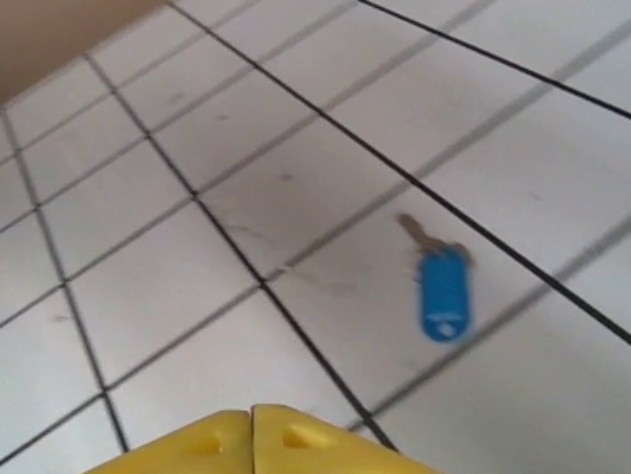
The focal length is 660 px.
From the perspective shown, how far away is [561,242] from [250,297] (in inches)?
6.02

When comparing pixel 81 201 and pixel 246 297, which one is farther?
pixel 81 201

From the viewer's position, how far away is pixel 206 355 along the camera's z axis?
334 mm

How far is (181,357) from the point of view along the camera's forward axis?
0.338 metres

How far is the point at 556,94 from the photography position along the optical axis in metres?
0.380

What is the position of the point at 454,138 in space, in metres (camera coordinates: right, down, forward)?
(0.078, -0.056, 0.383)

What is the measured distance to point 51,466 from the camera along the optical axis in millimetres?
317

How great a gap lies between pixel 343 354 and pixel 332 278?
4.6cm

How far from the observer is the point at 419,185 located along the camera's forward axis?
368mm

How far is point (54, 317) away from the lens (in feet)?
1.273

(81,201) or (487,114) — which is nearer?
(487,114)

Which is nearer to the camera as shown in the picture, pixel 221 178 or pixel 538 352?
pixel 538 352

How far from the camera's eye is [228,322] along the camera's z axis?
344 millimetres

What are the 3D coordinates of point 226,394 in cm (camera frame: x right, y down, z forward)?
(-4.2, 7.4, 31.5)

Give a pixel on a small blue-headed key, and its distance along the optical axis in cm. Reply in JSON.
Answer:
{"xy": [441, 292], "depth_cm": 31.1}

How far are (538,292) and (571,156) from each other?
85mm

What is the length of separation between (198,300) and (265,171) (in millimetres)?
101

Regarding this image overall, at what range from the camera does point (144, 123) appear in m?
0.508
